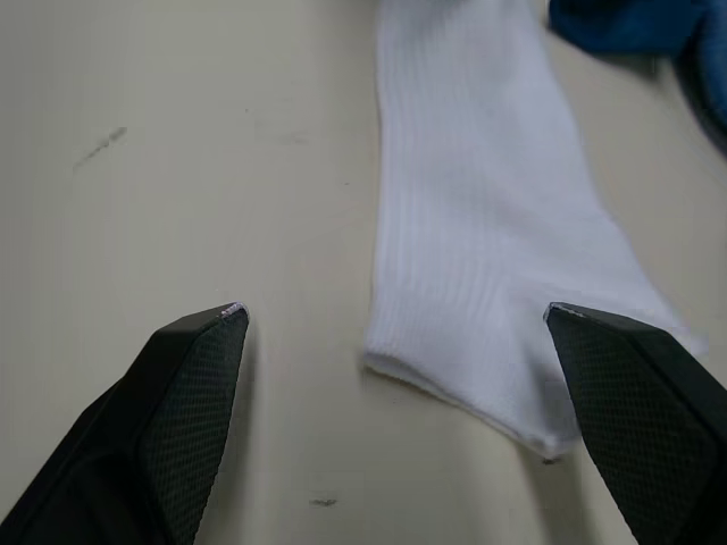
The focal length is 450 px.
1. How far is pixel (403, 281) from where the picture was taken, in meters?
0.122
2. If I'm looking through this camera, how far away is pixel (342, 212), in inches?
5.1
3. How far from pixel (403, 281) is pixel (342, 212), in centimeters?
2.7
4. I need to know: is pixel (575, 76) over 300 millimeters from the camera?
no
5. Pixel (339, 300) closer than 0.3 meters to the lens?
yes
